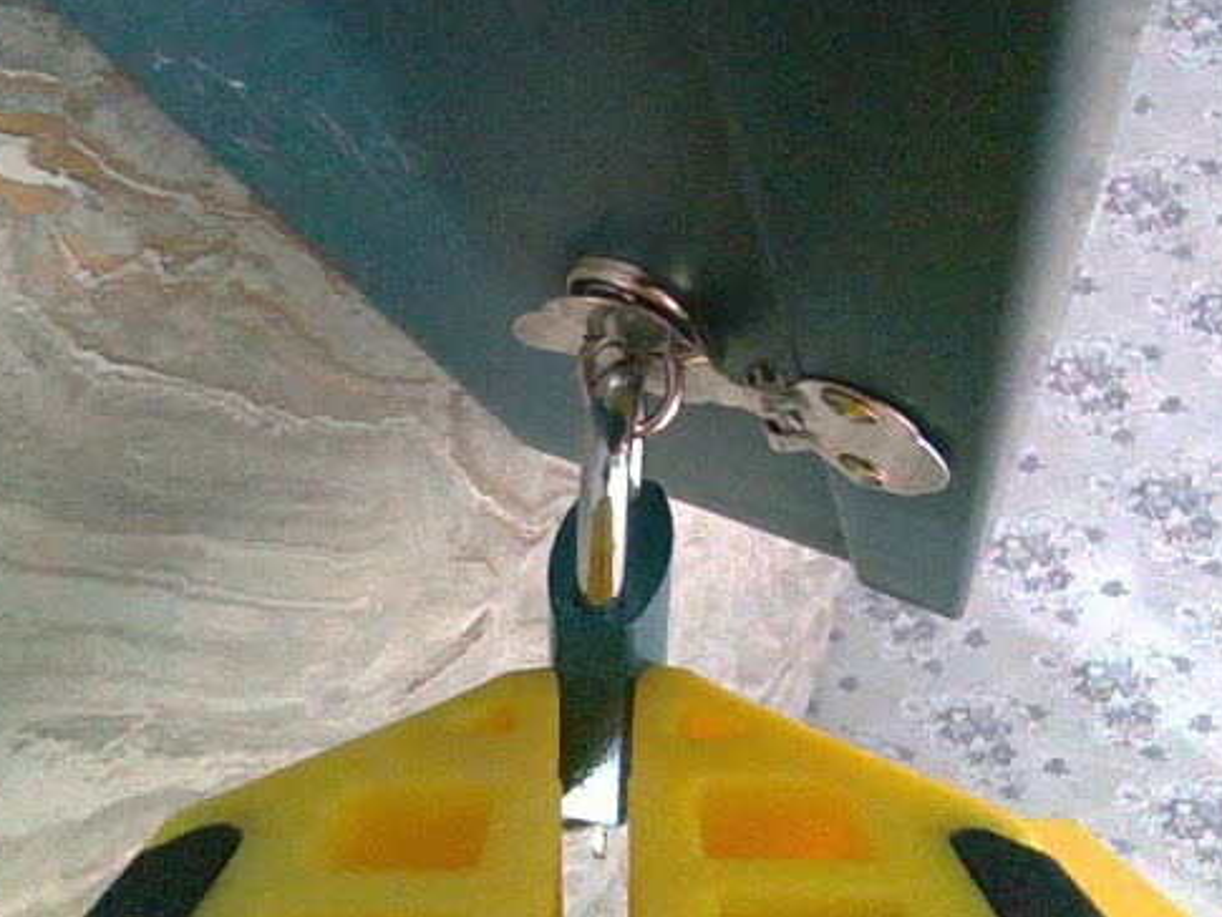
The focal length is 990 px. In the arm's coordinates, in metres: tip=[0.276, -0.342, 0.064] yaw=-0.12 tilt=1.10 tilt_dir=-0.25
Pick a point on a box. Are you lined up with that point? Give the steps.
Box: at (646, 3)
Where the gripper would land if lowered straight down: (217, 562)
Offset right in the image ≈ -0.010 m, ignoring height (the point only appears right of the landing spot because of the viewpoint)
Offset up in the image ≈ 0.068 m
Image right, in the arm's axes = (cos(yaw), sin(yaw)) = (cos(-0.12), sin(-0.12)) = (0.993, -0.120)
Image up, in the arm's axes = (-sin(yaw), cos(yaw)) = (0.120, 0.993)
Move = offset right · image right + offset up · image up = -0.010 · (0.993, -0.120) + 0.068 · (0.120, 0.993) = (-0.002, 0.069) m
Target = tip + move = (0.276, -0.342) + (-0.002, 0.069) = (0.274, -0.273) m
Distance to move = √((-0.002)² + 0.069²) = 0.069 m
Lined up (within 0.02 m)? 0.069 ≥ 0.02, so no
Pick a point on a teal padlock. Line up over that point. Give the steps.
Teal padlock: at (605, 623)
Where the gripper would land if lowered straight down: (217, 562)
Offset right in the image ≈ -0.001 m
Offset up in the image ≈ 0.015 m, ignoring height (the point only appears below the landing spot because of the viewpoint)
Image right, in the arm's axes = (cos(yaw), sin(yaw)) = (cos(-0.12), sin(-0.12)) = (0.993, -0.120)
Image up, in the arm's axes = (-sin(yaw), cos(yaw)) = (0.120, 0.993)
Move = offset right · image right + offset up · image up = -0.001 · (0.993, -0.120) + 0.015 · (0.120, 0.993) = (0.001, 0.015) m
Target = tip + move = (0.276, -0.342) + (0.001, 0.015) = (0.277, -0.327) m
Distance to move = √(0.001² + 0.015²) = 0.015 m
Lined up before the move (within 0.02 m)? 0.015 < 0.02, so yes
